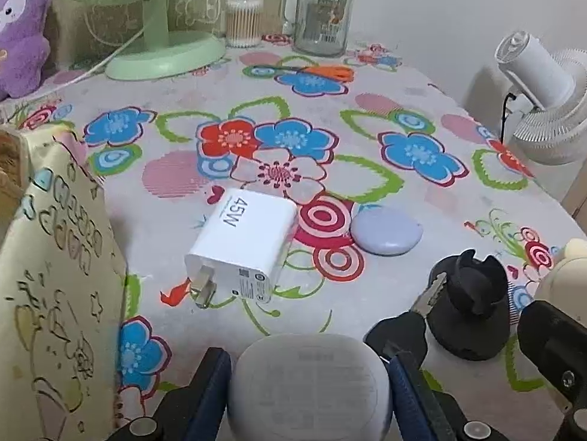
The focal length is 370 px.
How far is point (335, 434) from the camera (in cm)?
9.6
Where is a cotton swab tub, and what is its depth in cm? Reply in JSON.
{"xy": [243, 21], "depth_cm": 44.9}
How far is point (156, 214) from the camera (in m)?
0.23
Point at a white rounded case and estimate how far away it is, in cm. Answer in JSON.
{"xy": [309, 398], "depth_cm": 10.2}
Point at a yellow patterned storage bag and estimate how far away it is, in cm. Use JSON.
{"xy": [45, 313], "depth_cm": 9.2}
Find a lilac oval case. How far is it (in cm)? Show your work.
Position in the image: (387, 231)
Edges: (350, 227), (423, 234)
Apparent span = sqrt((423 - 350)**2 + (234 - 227)**2) = 73 px
True span ~ 4.7 cm
Depth = focal length * true span / apparent span = 370 * 4.7 / 73 = 23.8 cm
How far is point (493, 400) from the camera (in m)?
0.16
